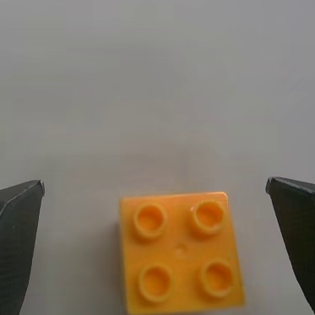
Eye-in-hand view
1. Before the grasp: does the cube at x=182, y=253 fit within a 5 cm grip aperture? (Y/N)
Y
